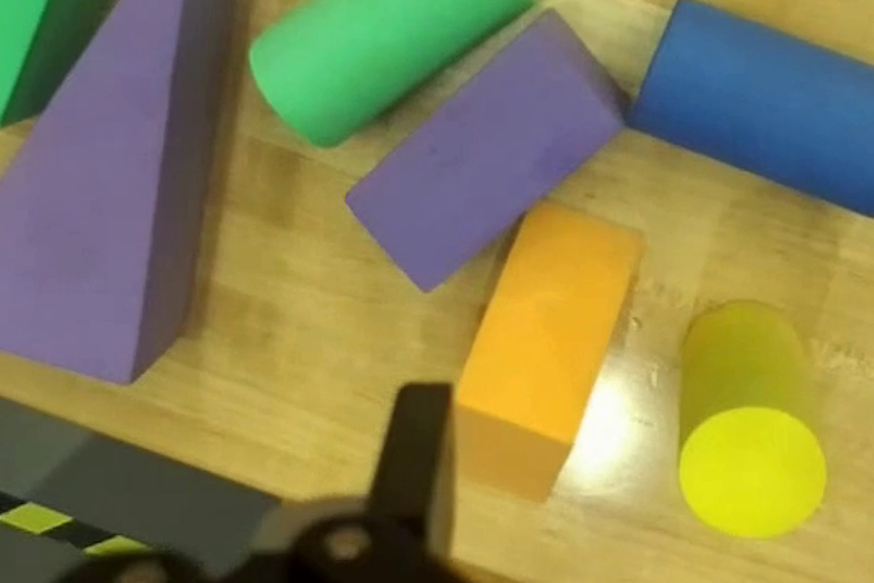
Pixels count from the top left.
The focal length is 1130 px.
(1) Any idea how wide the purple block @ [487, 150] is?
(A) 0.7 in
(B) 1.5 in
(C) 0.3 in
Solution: B
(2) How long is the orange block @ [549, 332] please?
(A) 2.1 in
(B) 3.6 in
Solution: B
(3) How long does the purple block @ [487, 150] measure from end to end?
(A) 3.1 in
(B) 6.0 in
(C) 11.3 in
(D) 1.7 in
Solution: A
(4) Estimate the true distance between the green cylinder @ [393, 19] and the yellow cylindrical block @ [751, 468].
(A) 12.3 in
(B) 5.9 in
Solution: B
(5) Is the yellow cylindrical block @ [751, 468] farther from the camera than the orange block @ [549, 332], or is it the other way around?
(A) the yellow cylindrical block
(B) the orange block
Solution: B
